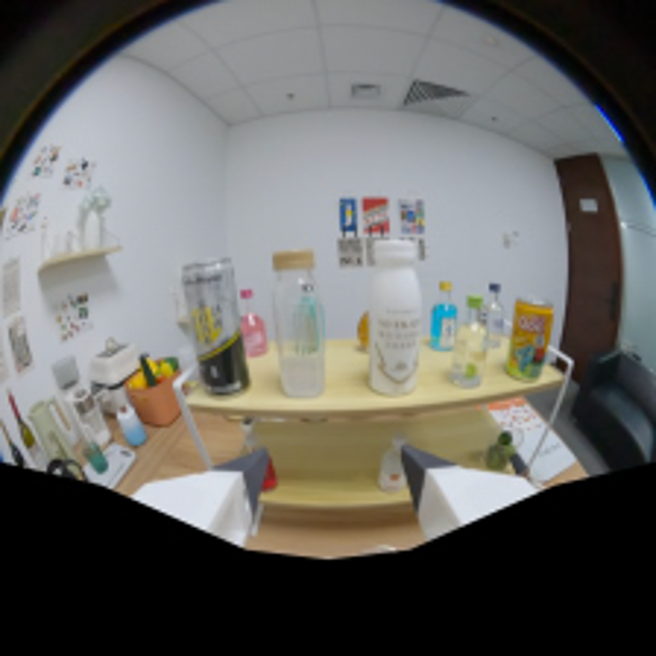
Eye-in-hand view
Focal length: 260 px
what is distance of the bottles near (393, 338) to the camera -> 9.0 in
Of the point at (522, 241) and the shelf near (367, 399), which one is farther from the camera? -> The point at (522, 241)
Distance of the dark can near (215, 329) from the lens? -> 9.1 in
does the white bottle near (393, 317) sit further than 20 in away from the lens -> No
